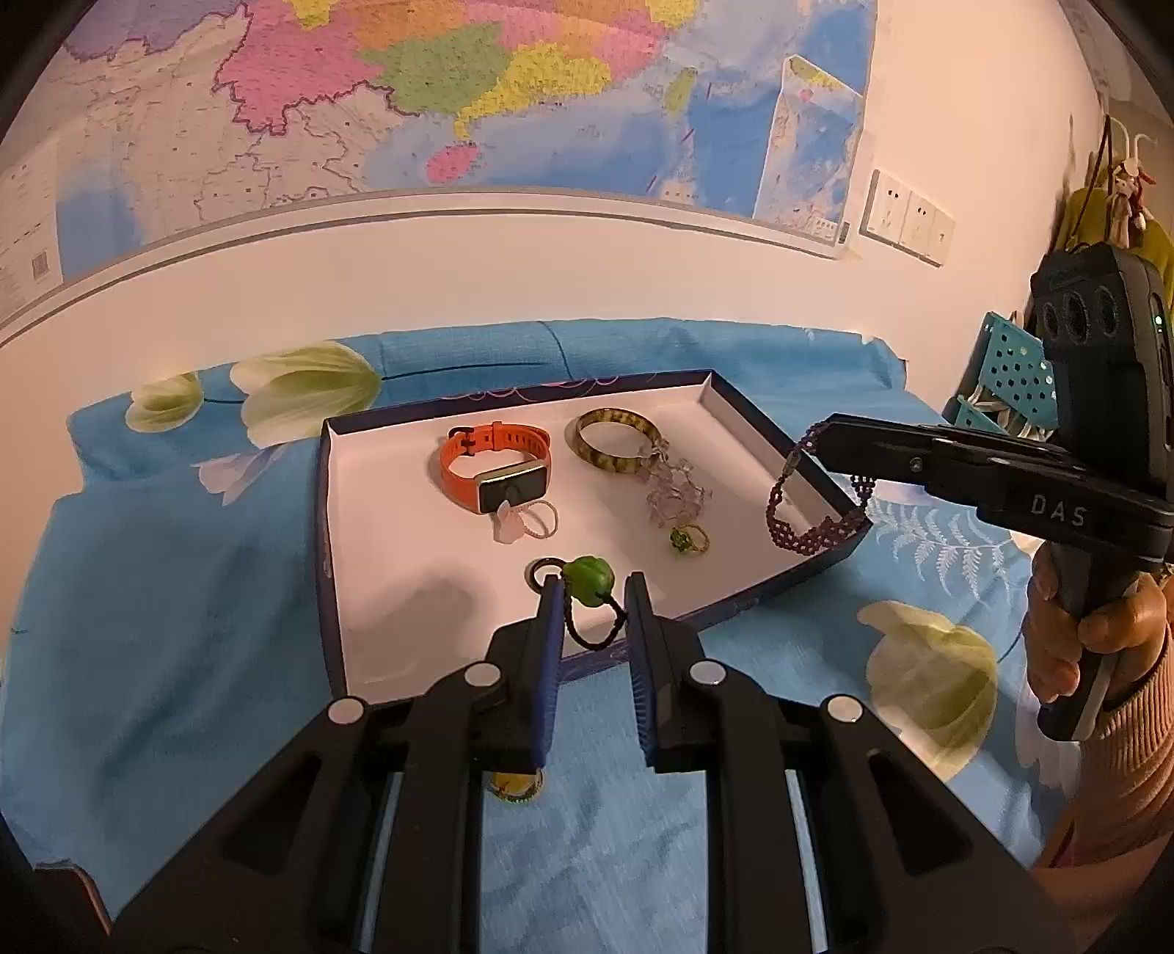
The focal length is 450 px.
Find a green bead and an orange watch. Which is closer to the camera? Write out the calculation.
Green bead: pixel (588, 577), depth ≈ 12.4 cm
Orange watch: pixel (523, 481), depth ≈ 24.2 cm
Depths: 12.4 < 24.2
Answer: green bead
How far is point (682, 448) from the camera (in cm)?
31.8
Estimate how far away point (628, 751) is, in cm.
15.9
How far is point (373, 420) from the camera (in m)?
0.26
